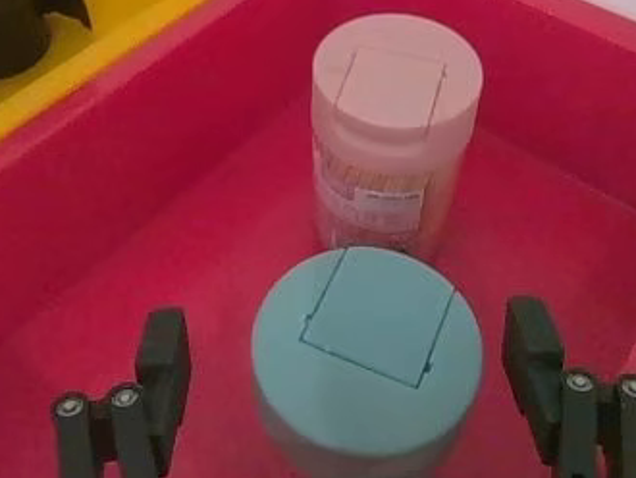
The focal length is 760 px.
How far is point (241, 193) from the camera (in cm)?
28.9
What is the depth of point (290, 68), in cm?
30.4
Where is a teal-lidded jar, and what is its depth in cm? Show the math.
Pixel: (365, 340)
Edge pixels: (253, 364), (480, 364)
Apparent span = 480 - 253 = 227 px
Real span ≈ 4.9 cm
Depth = focal length * real span / apparent span = 760 * 4.9 / 227 = 16.4 cm
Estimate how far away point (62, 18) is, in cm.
34.3
